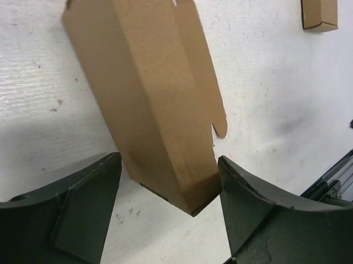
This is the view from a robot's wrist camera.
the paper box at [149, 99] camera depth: 10.3 centimeters
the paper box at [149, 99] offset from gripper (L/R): left by 0.7 centimeters
